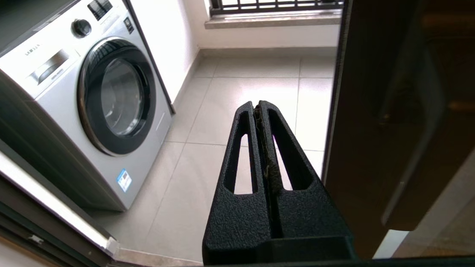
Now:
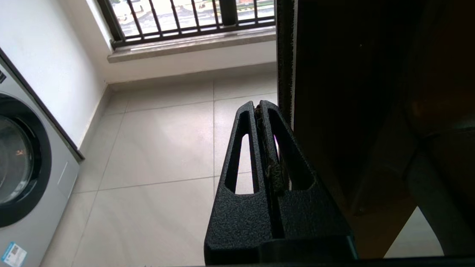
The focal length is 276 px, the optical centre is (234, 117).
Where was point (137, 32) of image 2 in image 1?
[236, 2]
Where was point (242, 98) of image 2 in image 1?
[327, 79]
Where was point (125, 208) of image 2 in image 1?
[208, 162]
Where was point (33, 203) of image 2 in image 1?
[140, 141]
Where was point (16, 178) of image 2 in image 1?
[129, 116]
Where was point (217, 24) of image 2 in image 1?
[315, 0]
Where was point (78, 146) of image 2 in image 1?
[172, 101]
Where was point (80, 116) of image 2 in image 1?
[176, 74]
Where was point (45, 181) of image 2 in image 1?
[150, 123]
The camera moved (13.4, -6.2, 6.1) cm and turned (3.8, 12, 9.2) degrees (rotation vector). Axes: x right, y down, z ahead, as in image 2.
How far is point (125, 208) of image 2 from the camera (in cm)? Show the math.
In image 1: (208, 162)
Lens distortion: small
Without the rotation = (208, 162) rotated by (-3.8, -12, -9.2) degrees = (157, 192)
Shift in x = 157 - 125 = 32 px
Pixels from centre = 157 - 234 = -77 px
Depth = (focal length * move right - pixels from centre * move ahead) / shift = (276 * 13.4 - (-77) * 6.1) / 32 = (3698.4 - (-469.7)) / 32 = 4168.1 / 32 = 130.3 cm
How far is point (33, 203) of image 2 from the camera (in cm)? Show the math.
In image 1: (140, 141)
Lens distortion: small
Without the rotation = (140, 141) rotated by (-3.8, -12, -9.2) degrees = (76, 184)
Shift in x = 76 - 33 = 43 px
Pixels from centre = 76 - 234 = -158 px
Depth = (focal length * move right - pixels from centre * move ahead) / shift = (276 * 13.4 - (-158) * 6.1) / 43 = (3698.4 - (-963.8)) / 43 = 4662.2 / 43 = 108.4 cm
